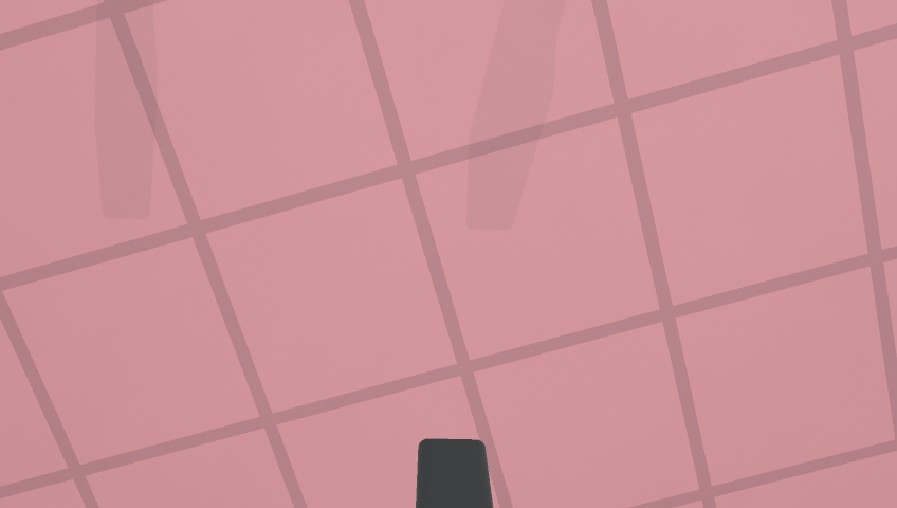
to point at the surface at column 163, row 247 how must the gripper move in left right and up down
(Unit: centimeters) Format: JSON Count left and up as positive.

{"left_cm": 2.4, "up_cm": 2.2}

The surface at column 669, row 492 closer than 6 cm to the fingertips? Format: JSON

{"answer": false}

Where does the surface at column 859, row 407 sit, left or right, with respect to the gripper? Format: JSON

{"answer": "right"}

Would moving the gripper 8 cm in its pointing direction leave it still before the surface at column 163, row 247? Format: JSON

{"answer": false}

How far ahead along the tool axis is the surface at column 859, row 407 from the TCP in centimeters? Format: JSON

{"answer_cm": 6.3}

